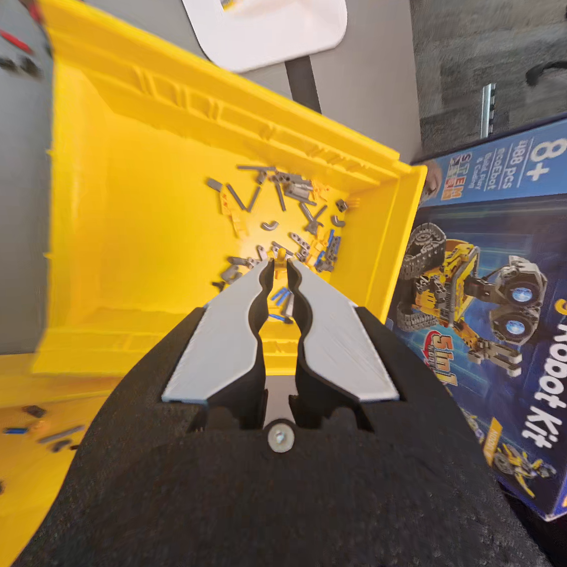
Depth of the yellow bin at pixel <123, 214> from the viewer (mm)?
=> 232 mm
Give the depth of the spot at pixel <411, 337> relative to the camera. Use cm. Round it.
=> 32 cm
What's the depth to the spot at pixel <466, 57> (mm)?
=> 1151 mm
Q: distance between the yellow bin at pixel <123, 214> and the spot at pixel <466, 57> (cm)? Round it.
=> 172 cm
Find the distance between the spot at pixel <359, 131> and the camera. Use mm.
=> 300 mm
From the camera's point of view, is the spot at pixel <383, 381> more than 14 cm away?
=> no
